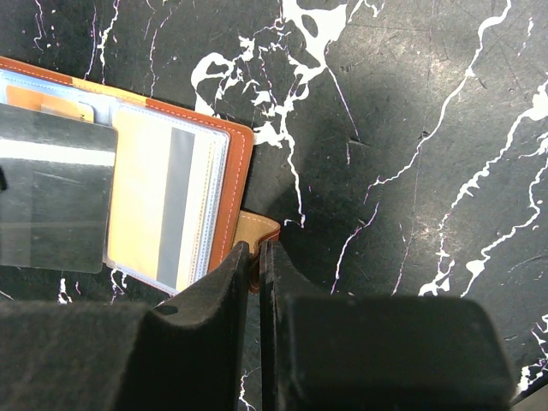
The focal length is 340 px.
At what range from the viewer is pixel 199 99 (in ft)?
0.524

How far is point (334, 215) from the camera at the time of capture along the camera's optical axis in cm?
16.0

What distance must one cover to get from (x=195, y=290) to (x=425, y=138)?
11.0cm

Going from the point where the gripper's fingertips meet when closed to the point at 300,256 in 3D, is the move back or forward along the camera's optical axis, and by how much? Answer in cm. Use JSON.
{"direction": "forward", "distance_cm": 2.2}

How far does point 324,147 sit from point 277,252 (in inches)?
2.17

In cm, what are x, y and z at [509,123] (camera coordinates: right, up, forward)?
(9.1, 3.3, 12.9)

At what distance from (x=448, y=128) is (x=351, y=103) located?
4.0 centimetres

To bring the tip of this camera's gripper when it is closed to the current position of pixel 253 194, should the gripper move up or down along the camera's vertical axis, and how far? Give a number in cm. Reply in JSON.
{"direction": "up", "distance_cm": 2.4}

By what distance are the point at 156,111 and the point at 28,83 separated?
73 millimetres

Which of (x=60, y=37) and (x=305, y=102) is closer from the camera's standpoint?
(x=305, y=102)

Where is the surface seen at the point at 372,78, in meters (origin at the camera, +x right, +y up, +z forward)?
(0.040, 0.053, 0.137)

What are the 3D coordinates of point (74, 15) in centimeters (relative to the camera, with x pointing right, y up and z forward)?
(-9.9, 9.5, 16.4)

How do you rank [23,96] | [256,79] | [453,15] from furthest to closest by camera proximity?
[23,96]
[256,79]
[453,15]

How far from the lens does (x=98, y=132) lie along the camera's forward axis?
6.55 inches

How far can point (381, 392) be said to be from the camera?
2.9 centimetres

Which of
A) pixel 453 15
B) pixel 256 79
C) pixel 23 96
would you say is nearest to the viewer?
pixel 453 15

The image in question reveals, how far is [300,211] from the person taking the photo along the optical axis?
0.164 meters

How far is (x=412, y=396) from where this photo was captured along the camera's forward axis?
2.9 cm

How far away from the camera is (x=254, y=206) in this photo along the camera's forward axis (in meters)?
0.170

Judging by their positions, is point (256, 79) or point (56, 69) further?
point (56, 69)

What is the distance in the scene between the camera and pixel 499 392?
2.9 cm

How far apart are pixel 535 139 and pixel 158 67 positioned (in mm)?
164

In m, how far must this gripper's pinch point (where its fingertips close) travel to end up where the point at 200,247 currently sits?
0.036

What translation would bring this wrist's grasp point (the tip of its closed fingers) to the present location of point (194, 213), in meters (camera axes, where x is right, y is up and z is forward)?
(-0.031, 0.014, 0.015)

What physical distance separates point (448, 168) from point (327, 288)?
80 mm

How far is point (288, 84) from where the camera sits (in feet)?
0.482

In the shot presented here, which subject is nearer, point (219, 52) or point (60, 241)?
point (219, 52)
